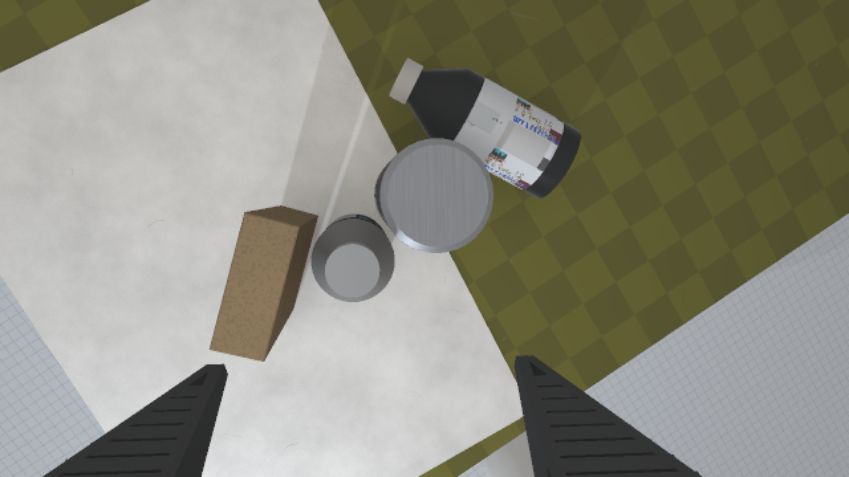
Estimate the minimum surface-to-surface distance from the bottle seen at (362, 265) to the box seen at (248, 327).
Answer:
0.7 cm
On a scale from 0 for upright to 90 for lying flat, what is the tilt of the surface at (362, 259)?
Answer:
90 degrees
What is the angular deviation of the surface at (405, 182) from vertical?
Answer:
90 degrees
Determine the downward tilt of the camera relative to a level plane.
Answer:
81 degrees
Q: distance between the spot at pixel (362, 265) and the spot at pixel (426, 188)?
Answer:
5.6 cm
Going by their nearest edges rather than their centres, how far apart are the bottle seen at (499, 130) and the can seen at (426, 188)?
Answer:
0.7 cm
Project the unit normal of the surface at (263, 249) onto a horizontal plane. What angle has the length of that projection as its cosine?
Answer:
90 degrees
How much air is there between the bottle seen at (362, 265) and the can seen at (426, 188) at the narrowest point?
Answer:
0.5 cm
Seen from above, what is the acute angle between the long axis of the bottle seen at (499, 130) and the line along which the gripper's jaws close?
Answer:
28 degrees
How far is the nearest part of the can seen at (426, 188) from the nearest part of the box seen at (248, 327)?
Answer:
4.5 cm
